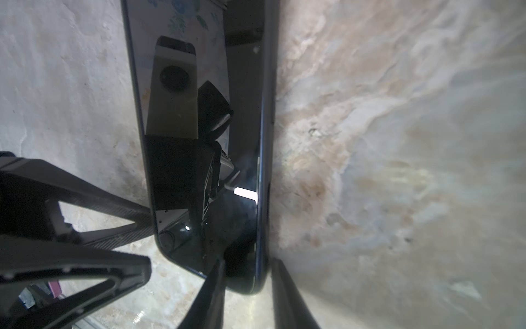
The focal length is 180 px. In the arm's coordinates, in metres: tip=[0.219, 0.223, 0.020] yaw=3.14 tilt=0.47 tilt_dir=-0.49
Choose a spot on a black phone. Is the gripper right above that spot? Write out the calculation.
Black phone: at (203, 47)
Where the gripper would land: (247, 268)
Gap right in the image ≈ -0.020 m
Gap up in the image ≈ 0.098 m
Image right, in the arm's axes = (cos(yaw), sin(yaw)) = (cos(3.14), sin(3.14)) = (-1.000, 0.002)
Image up, in the arm's axes = (-sin(yaw), cos(yaw)) = (-0.002, -1.000)
Move = gap right × image right + gap up × image up = -0.020 × (-1.000, 0.002) + 0.098 × (-0.002, -1.000) = (0.020, -0.098) m
New position = tip + move = (0.219, 0.223) + (0.020, -0.098) = (0.239, 0.125) m
Length of the move = √(0.020² + (-0.098)²) = 0.100 m
Lined up (within 0.02 m)? 0.100 ≥ 0.02, so no
